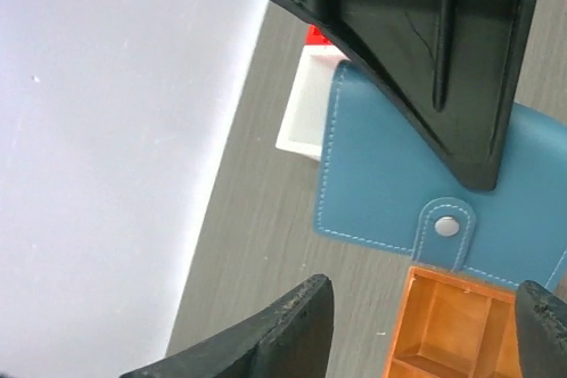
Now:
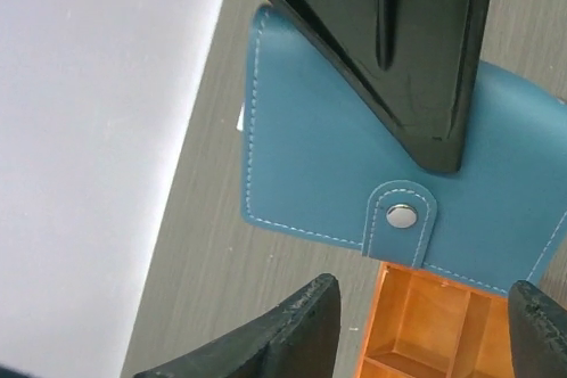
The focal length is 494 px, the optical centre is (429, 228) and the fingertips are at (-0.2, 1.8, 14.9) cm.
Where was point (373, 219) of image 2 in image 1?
[424, 229]
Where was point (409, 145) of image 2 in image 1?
[455, 169]
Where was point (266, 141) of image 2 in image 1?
[340, 167]
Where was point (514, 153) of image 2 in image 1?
[538, 175]
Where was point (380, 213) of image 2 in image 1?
[430, 224]
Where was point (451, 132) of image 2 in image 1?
[489, 159]
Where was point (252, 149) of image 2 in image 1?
[327, 173]
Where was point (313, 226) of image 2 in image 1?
[373, 235]
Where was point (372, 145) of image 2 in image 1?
[425, 169]
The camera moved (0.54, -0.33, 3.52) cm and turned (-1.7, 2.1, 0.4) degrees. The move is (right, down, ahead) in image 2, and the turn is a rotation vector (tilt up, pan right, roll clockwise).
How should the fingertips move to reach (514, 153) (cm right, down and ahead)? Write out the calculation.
Match in image 1: (538, 175)
Lens distortion: small
With the camera's turn undone = (538, 175) rotated by (1.7, -2.1, -0.4) degrees = (519, 160)
Shift in y = 160 - 153 = 7 px, too small to triangulate
Depth ~ 13.8 cm
Right of the camera = (x - centre x) * depth / focal length = (514 - 429) * 13.8 / 494 = 2.4 cm
Down from the camera = (y - centre y) * depth / focal length = (153 - 228) * 13.8 / 494 = -2.1 cm
Offset = (right, down, depth) - fingertips = (2.4, -2.1, 13.8) - (-0.2, 1.8, 14.9) = (2.6, -3.9, -1.1) cm
Between the fingers? no
